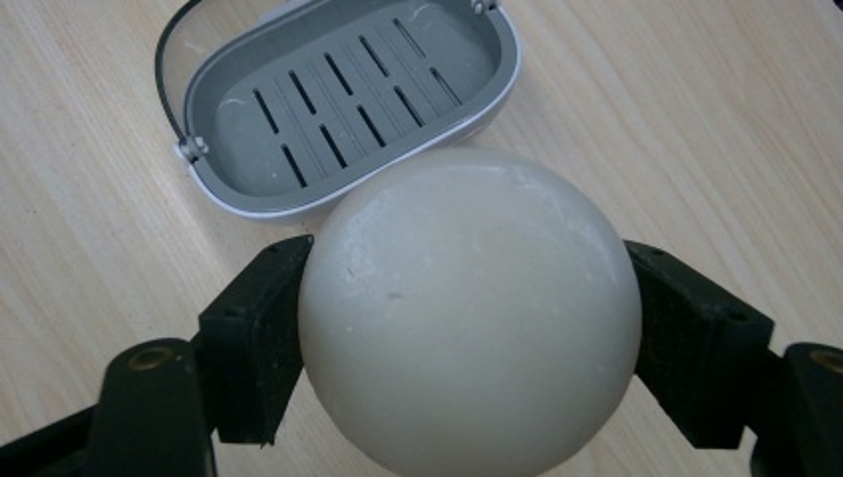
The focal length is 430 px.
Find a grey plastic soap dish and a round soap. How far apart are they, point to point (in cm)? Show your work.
Grey plastic soap dish: pixel (352, 84), depth ≈ 17.9 cm
Round soap: pixel (470, 301), depth ≈ 7.3 cm
Offset in the image plane ≈ 8.3 cm
Depth offset = 17.9 − 7.3 = 10.6 cm
Distance = √(offset in the image plane² + depth offset²) = √(8.3² + 10.6²) = 13.5 cm
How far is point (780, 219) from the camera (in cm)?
21.6
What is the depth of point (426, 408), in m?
0.073
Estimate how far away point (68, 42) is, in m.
0.199
